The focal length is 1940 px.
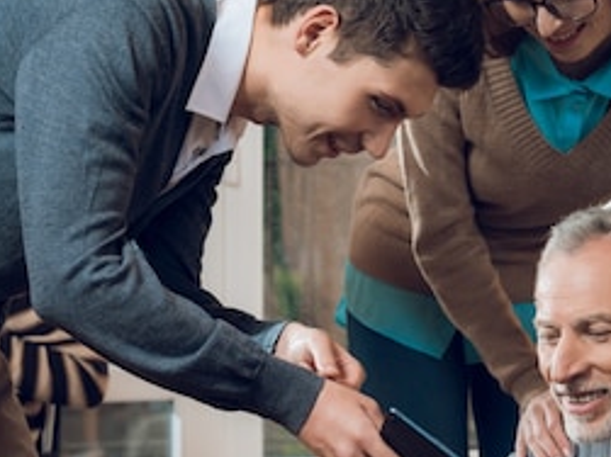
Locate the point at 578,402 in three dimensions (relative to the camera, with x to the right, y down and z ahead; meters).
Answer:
(0.32, 0.21, 2.27)

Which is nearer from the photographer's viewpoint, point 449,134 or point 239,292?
point 449,134

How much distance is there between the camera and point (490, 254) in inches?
110

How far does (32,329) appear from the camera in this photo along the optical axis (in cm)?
352

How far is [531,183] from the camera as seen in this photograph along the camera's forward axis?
2.67 metres

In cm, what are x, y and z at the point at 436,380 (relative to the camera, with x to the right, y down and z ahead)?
(19, 22, 278)

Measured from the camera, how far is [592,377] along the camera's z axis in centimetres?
227

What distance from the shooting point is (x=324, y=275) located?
15.1ft

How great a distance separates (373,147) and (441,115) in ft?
1.95

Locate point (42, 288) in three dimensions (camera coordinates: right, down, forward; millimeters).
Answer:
(-257, 59, 1912)

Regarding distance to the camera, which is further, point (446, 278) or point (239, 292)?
point (239, 292)

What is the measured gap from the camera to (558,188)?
8.83 feet

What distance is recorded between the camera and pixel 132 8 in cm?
196

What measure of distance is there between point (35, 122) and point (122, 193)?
11 centimetres

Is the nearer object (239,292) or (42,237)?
(42,237)

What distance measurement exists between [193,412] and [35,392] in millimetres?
874

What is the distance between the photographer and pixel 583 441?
7.50 feet

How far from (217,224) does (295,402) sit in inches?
99.2

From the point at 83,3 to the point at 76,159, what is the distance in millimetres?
175

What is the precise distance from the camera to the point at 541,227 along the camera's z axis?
9.11ft

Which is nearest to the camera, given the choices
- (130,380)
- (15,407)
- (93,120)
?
(93,120)

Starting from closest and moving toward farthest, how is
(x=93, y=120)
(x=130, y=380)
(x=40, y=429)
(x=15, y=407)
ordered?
(x=93, y=120) → (x=15, y=407) → (x=40, y=429) → (x=130, y=380)

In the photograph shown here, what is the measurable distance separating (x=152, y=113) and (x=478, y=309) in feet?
2.33
